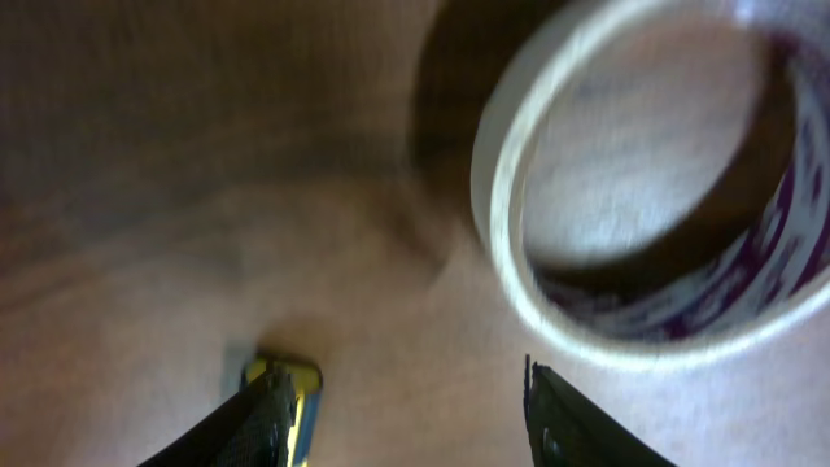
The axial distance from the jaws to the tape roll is 0.020 m.
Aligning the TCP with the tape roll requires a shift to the right.
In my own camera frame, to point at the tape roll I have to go up.
